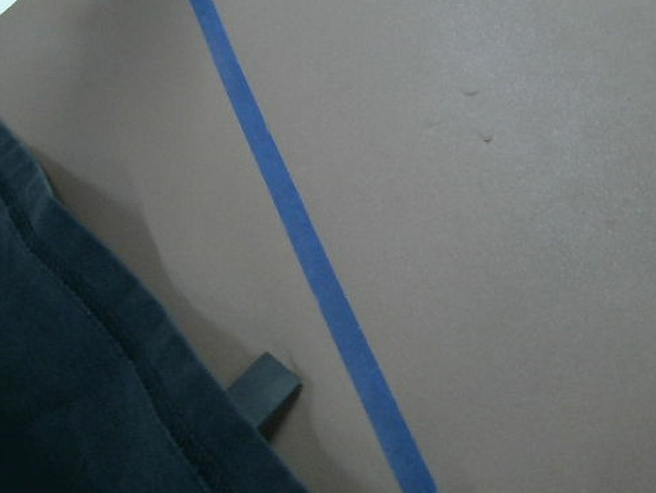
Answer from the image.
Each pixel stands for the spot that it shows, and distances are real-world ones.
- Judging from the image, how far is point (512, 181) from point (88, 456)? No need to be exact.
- about 173 mm
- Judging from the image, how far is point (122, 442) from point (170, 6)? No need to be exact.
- about 201 mm
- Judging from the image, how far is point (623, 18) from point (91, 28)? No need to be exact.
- about 243 mm
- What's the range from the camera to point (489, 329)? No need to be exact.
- about 191 mm
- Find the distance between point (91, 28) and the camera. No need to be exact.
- about 311 mm
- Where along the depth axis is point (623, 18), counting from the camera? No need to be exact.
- about 217 mm
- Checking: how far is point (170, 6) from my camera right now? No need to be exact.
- about 298 mm
